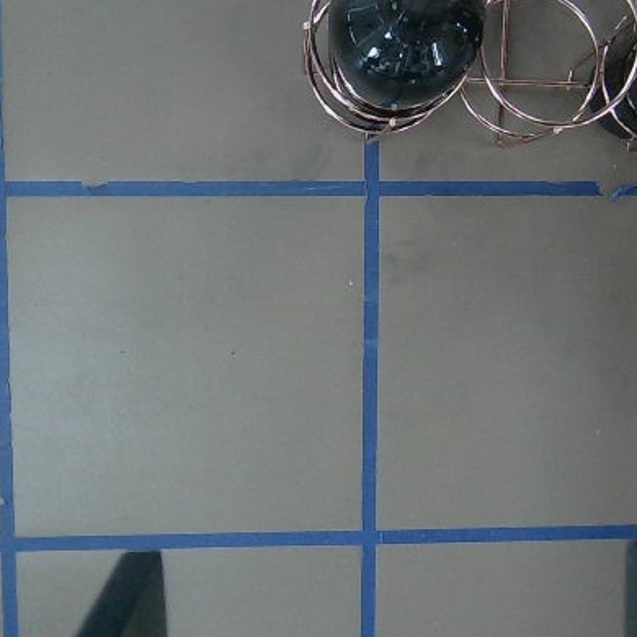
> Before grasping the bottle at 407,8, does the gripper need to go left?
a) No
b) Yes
a
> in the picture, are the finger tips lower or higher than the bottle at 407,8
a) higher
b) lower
b
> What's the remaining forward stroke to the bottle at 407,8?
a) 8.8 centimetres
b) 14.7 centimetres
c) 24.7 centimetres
b
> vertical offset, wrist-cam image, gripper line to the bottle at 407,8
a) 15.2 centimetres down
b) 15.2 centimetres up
b
